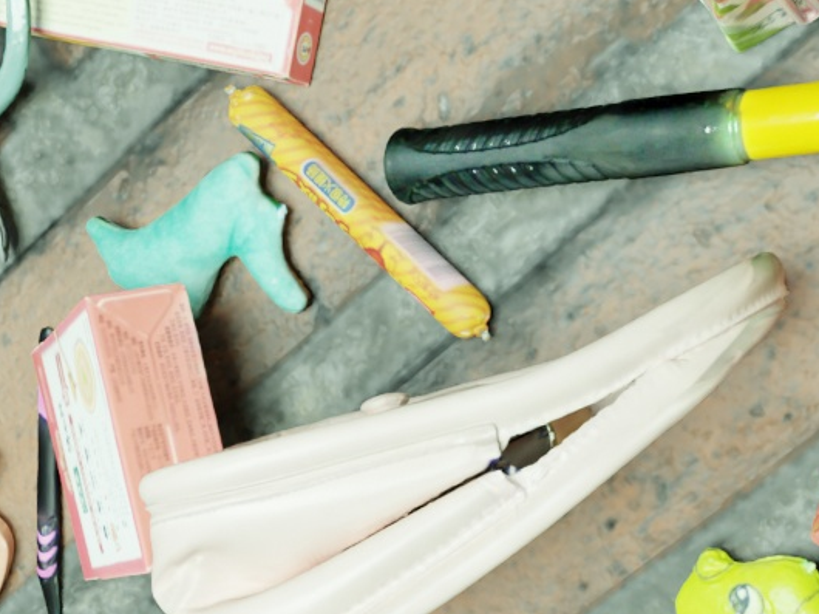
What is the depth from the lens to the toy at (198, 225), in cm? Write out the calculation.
Opposite edges: (114, 283), (287, 208)
True size parallel to the image plane ≈ 8.4 cm
Size in pixels = √((287 − 114)² + (283 − 208)²) = 189 px
Focal length ≈ 1420 px
Depth = focal length × true size ÷ size in pixels = 1420 × 8.4 ÷ 189 = 63.1 cm
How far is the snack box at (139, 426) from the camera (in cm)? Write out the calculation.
Opposite edges: (84, 299), (146, 573)
True size parallel to the image plane ≈ 12.3 cm
Size in pixels = √((146 − 84)² + (573 − 299)²) = 281 px
Depth = focal length × true size ÷ size in pixels = 1420 × 12.3 ÷ 281 = 62.2 cm
